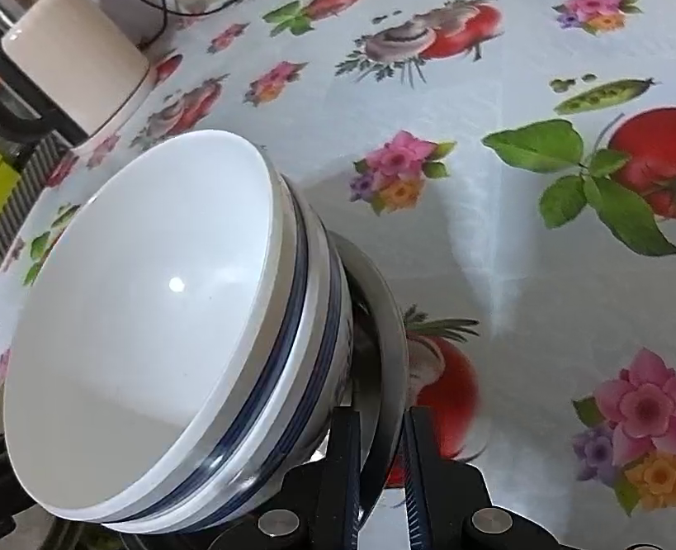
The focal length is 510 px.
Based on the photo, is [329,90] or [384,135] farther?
[329,90]

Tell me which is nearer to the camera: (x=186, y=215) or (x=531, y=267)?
(x=186, y=215)

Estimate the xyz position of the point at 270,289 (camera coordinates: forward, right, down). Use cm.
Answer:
(9.5, -1.3, 0.3)

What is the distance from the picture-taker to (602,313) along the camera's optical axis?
0.566 ft

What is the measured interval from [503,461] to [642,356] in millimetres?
63

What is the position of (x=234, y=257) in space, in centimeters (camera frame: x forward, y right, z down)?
(15.5, -3.2, -0.6)

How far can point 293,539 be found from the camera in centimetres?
7.2

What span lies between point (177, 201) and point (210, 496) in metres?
0.092

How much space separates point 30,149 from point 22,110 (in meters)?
0.171

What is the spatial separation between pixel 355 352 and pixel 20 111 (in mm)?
511

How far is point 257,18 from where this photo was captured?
49.4cm

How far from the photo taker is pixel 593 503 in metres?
0.141

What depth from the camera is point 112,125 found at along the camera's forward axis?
51.9 centimetres

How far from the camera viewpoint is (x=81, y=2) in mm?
450

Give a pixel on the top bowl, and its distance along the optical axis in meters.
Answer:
(144,323), 0.166 meters

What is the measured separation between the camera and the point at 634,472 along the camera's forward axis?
0.456ft

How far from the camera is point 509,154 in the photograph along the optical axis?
0.232m

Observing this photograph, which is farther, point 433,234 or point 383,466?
point 433,234
